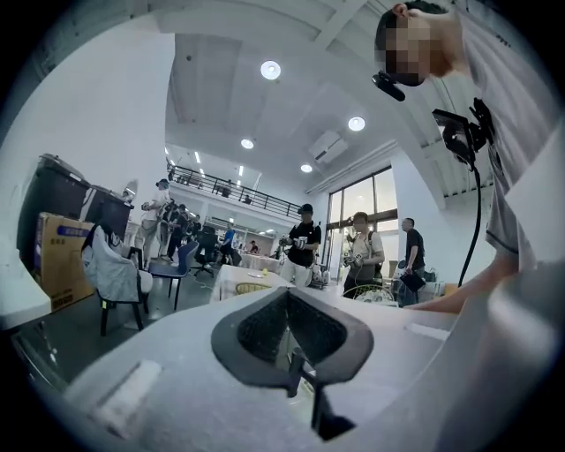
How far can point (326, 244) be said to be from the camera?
586.8cm

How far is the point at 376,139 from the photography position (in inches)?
155.14

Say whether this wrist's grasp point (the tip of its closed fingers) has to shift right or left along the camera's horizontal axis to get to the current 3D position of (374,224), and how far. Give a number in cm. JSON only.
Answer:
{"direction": "right", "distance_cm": 310.8}

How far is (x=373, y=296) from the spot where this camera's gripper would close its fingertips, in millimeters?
1489

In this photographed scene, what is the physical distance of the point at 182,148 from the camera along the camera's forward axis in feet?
17.64

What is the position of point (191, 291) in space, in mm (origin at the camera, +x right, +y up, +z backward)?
(-1551, -1152, -1808)

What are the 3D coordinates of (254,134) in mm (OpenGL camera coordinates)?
(-1327, 3958, -5265)

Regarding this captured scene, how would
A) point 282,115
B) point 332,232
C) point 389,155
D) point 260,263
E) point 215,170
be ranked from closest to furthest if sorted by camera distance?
point 260,263 → point 389,155 → point 282,115 → point 332,232 → point 215,170

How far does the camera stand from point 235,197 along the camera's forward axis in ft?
21.16

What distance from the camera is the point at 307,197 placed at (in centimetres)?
758.3

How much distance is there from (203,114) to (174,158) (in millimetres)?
3162

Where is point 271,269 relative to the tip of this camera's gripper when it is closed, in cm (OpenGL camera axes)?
(-26.7, -89.5, -248.2)

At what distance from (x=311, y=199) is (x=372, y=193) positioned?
3632 millimetres

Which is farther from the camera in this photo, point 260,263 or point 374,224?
point 374,224

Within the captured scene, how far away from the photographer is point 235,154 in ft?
20.77

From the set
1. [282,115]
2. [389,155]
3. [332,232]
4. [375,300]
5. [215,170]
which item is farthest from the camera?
[215,170]

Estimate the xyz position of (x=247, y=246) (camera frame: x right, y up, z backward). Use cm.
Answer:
(-173.9, -113.9, -613.3)

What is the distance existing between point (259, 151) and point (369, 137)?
4.89 meters

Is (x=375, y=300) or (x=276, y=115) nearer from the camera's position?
(x=375, y=300)

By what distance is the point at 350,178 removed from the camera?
212.34 inches

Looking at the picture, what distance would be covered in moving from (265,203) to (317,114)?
180.62 inches

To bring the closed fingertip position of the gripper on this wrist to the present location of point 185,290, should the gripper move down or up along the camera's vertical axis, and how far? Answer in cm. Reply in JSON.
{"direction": "down", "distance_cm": 107.6}

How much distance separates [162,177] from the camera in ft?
9.43

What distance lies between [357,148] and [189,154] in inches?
318.29

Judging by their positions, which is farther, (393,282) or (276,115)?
(276,115)

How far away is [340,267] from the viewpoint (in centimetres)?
487.4

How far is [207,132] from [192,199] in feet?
10.79
